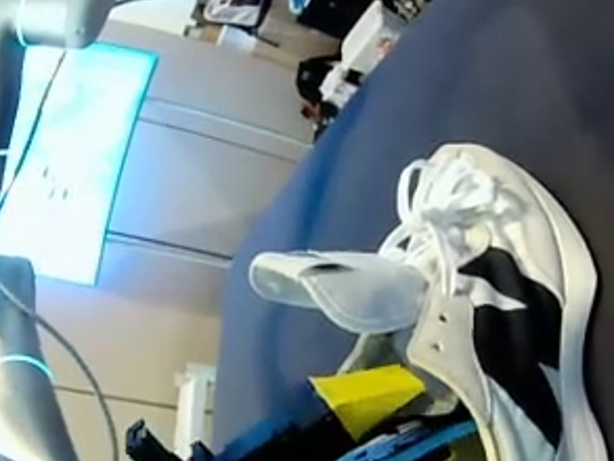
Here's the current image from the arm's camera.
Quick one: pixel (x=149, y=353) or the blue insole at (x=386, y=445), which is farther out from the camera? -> pixel (x=149, y=353)
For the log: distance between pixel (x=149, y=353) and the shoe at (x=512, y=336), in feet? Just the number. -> 7.2
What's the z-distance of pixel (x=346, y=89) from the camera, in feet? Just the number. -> 8.7
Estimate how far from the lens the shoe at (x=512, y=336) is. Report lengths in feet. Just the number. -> 0.6
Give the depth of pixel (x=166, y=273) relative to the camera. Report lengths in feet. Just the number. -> 7.4
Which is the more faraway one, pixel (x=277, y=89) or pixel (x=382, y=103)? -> pixel (x=277, y=89)
